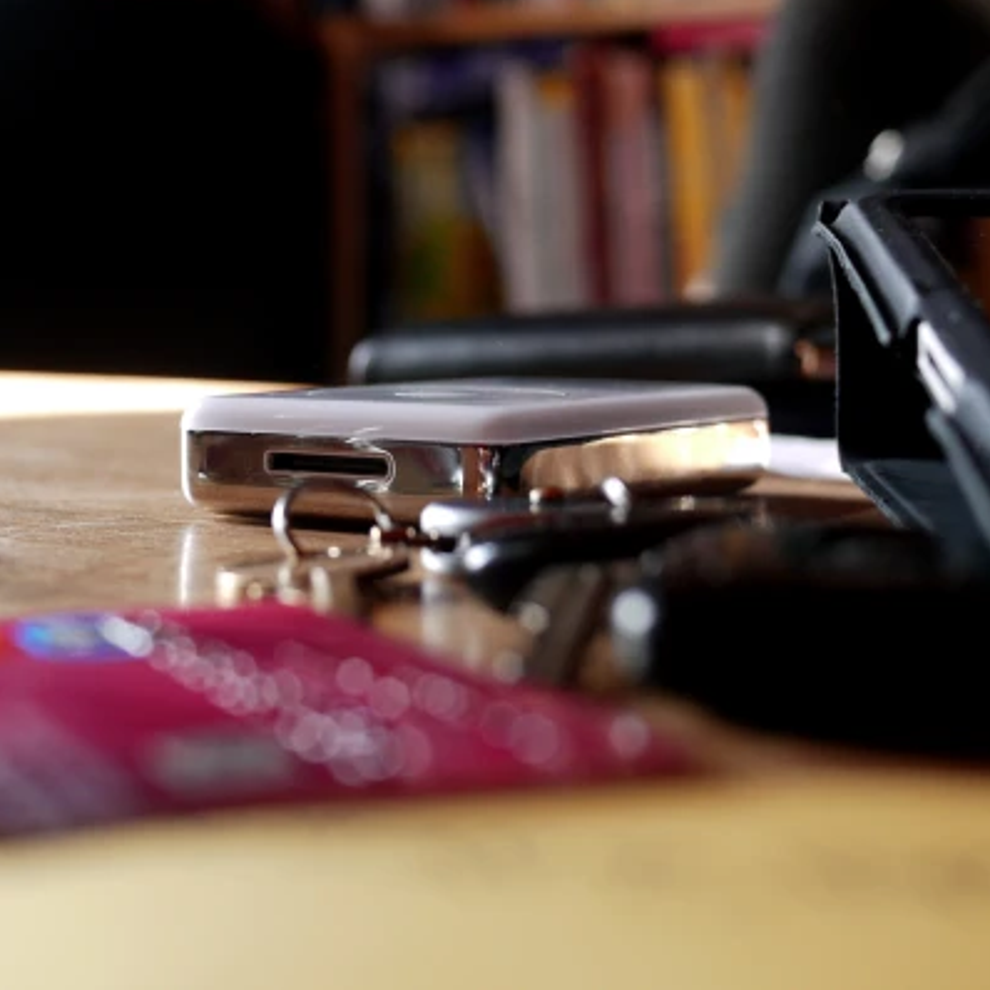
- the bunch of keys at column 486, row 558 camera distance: 13.4 inches
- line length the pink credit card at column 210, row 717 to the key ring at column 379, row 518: 4.8 inches
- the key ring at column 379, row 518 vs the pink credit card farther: the key ring
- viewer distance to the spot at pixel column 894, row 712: 11.4 inches
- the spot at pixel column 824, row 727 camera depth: 11.5 inches
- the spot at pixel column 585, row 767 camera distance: 10.7 inches
